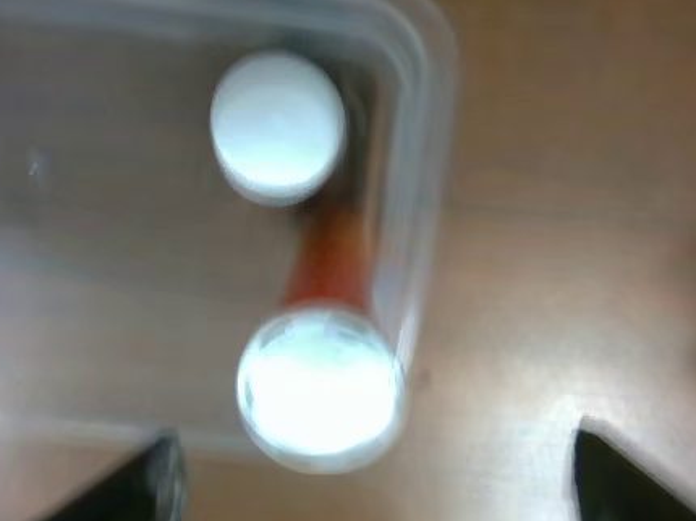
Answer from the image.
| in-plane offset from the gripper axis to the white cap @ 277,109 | left 0.8 inches / up 2.1 inches |
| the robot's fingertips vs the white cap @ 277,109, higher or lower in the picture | lower |
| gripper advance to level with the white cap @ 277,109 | 2.3 inches |
